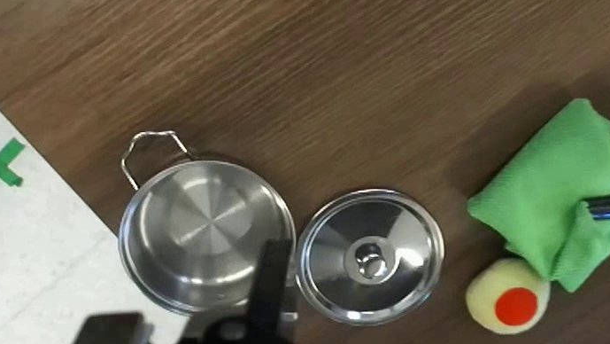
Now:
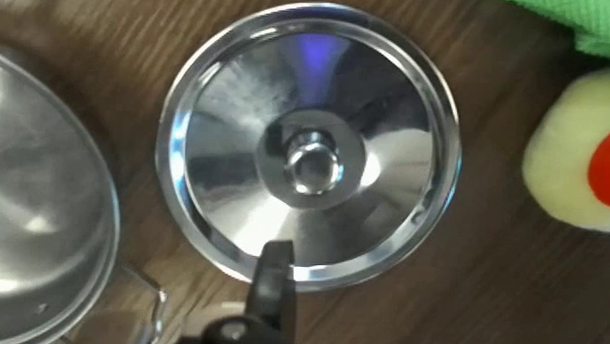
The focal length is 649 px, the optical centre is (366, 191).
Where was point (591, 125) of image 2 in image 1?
[502, 283]
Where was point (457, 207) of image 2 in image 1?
[427, 302]
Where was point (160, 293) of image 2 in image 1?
hidden
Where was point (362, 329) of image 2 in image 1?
out of view
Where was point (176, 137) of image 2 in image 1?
[312, 232]
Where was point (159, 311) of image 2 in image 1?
hidden
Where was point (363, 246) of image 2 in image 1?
[378, 308]
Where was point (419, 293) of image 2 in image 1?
[394, 338]
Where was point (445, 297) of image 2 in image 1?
out of view
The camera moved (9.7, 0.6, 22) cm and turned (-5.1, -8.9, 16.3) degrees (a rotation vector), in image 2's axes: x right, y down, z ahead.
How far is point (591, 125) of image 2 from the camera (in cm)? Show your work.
In image 1: (502, 283)
Lens distortion: small
With the camera's turn undone = (502, 283) rotated by (5.1, 8.9, -16.3) degrees = (623, 170)
Shift in y = 170 - 125 = 45 px
Pixels from centre = 170 - 191 = -21 px
Depth = (focal length × move down - pixels from centre × move ahead) / shift = (649 × 0.6 - (-21) × 22) / 45 = (389.4 - (-462)) / 45 = 851.4 / 45 = 18.9 cm
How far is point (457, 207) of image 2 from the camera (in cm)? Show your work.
In image 1: (427, 302)
Lens distortion: small
With the camera's turn undone = (427, 302) rotated by (5.1, 8.9, -16.3) degrees = (550, 210)
Shift in x = 550 - 457 = 93 px
Pixels from centre = 550 - 366 = 184 px
Depth = (focal length × move right - pixels from centre × move ahead) / shift = (649 × 9.7 - 184 × 22) / 93 = (6295.3 - 4048) / 93 = 2247.3 / 93 = 24.2 cm
